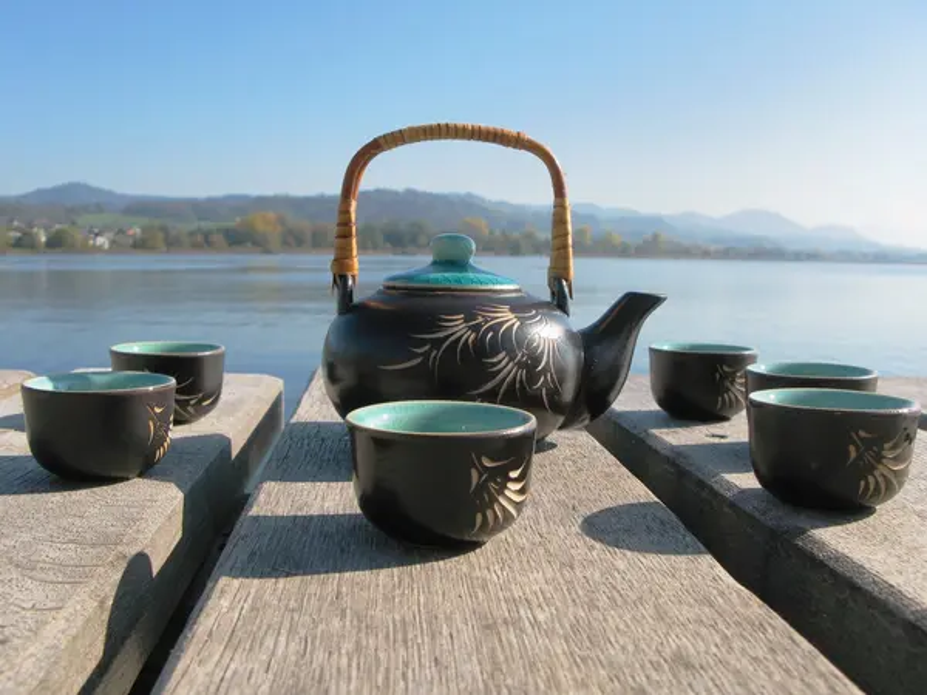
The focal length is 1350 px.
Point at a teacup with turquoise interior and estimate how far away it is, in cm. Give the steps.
Location: (441, 468)
Edge pixels: (353, 464), (530, 471)
Size in the image = sqrt((530 - 353)**2 + (471 - 464)**2) = 177 px
Physical size ~ 7.6 cm
Distance = focal length * physical size / size in the image = 1350 * 7.6 / 177 = 58.0 cm
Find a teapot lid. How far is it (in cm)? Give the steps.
Location: (451, 271)
Edge pixels: (390, 275), (519, 286)
Size in the image = sqrt((519 - 390)**2 + (286 - 275)**2) = 129 px
Physical size ~ 7.2 cm
Distance = focal length * physical size / size in the image = 1350 * 7.2 / 129 = 75.3 cm
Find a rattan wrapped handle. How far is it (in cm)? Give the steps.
Location: (458, 133)
Edge pixels: (343, 183), (569, 204)
Size in the image = sqrt((569 - 343)**2 + (204 - 183)**2) = 227 px
Physical size ~ 13.2 cm
Distance = focal length * physical size / size in the image = 1350 * 13.2 / 227 = 78.5 cm
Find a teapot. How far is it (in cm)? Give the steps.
Location: (471, 315)
Edge pixels: (332, 269), (629, 368)
Size in the image = sqrt((629 - 332)**2 + (368 - 269)**2) = 313 px
Physical size ~ 16.9 cm
Distance = focal length * physical size / size in the image = 1350 * 16.9 / 313 = 72.9 cm
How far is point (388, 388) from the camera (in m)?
0.713
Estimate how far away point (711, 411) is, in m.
0.847
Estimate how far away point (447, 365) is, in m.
0.704
